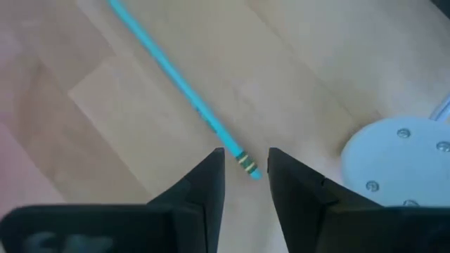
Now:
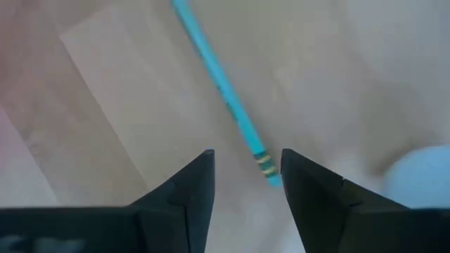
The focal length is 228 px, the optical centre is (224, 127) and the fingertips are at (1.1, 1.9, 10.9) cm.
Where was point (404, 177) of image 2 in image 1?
[358, 154]
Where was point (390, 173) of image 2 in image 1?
[346, 153]
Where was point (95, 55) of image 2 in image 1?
[98, 102]
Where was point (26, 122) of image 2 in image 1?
[50, 165]
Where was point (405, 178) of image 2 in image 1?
[359, 154]
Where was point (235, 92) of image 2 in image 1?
[210, 108]
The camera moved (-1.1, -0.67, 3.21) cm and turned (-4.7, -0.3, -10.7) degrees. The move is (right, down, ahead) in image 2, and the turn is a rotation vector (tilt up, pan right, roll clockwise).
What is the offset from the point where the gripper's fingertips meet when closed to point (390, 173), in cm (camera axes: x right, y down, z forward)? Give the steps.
In image 1: (346, 153)
Lens distortion: small
With the camera's turn undone = (346, 153) rotated by (4.7, 0.3, 10.7) degrees = (341, 156)
Disparity in x = 341 - 390 = -49 px
Pixels from centre = 341 - 224 = 117 px
Depth = (focal length × move right - pixels from centre × move ahead) / disparity = (228 × (-1.1) - 117 × 3.21) / (-49) = (-250.8 - 375.57) / (-49) = -626.37 / (-49) = 12.8 cm
Right of the camera = (x - centre x) × depth / focal length = (390 - 224) × 12.8 / 228 = 9.3 cm
Down from the camera = (y - centre y) × depth / focal length = (173 - 127) × 12.8 / 228 = 2.6 cm
From the fingertips = (right, down, depth) - fingertips = (9.3, 2.6, 12.8) - (1.1, 1.9, 10.9) = (8.2, 0.7, 1.9) cm
Between the fingers? no
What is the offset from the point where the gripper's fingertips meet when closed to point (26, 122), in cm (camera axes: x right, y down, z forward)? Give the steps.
In image 1: (50, 165)
Lens distortion: small
With the camera's turn undone = (50, 165) rotated by (4.7, 0.3, 10.7) degrees = (50, 114)
Disparity in x = 50 - 26 = 24 px
Pixels from centre = 50 - 224 = -174 px
Depth = (focal length × move right - pixels from centre × move ahead) / disparity = (228 × (-1.1) - (-174) × 3.21) / 24 = (-250.8 - (-558.54)) / 24 = 307.74 / 24 = 12.8 cm
Right of the camera ≈ -11.3 cm
Down from the camera ≈ -0.3 cm
From the fingertips = (right, down, depth) - fingertips = (-11.3, -0.3, 12.8) - (1.1, 1.9, 10.9) = (-12.4, -2.2, 1.9) cm
Between the fingers? no
